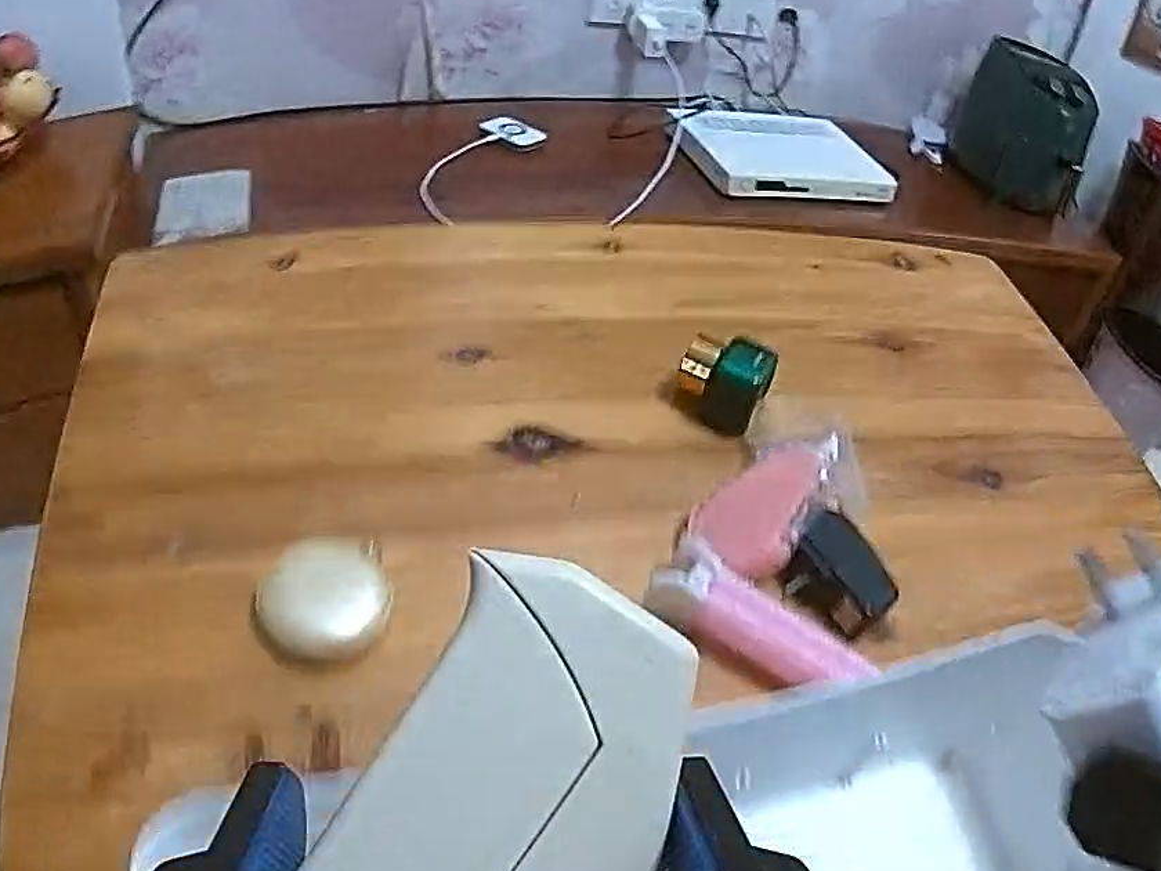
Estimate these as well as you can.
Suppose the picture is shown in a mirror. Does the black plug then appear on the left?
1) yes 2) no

1)

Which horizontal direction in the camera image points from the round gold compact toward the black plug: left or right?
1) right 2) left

1)

